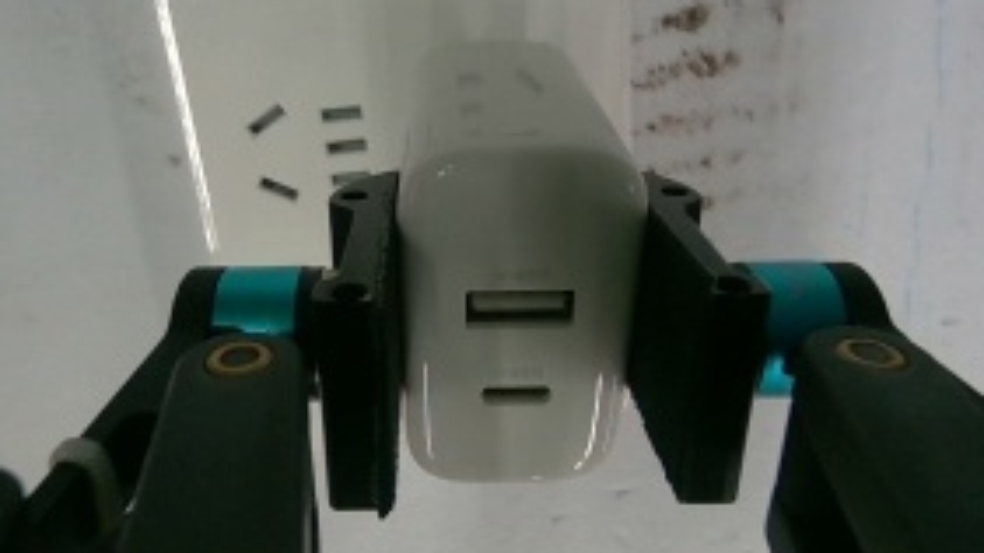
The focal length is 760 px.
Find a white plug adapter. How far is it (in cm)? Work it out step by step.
Location: (520, 187)
Endpoints: (404, 260), (639, 260)
Span in pixels = 639 − 404 = 235 px
Actual span ≈ 3.0 cm
Distance from the camera = focal length × actual span ÷ span in pixels = 760 × 3.0 ÷ 235 = 9.7 cm
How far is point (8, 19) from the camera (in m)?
0.16
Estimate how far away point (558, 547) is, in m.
0.22
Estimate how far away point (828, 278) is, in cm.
9.0
